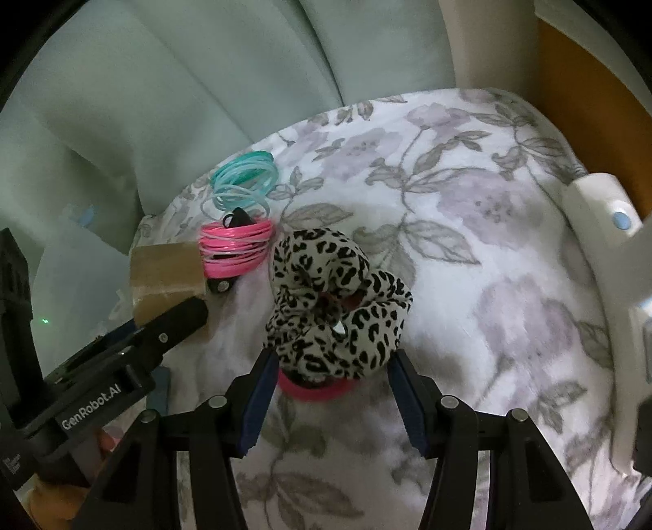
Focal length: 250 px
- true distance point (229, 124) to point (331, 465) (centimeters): 33.8
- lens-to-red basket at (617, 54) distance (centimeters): Not visible
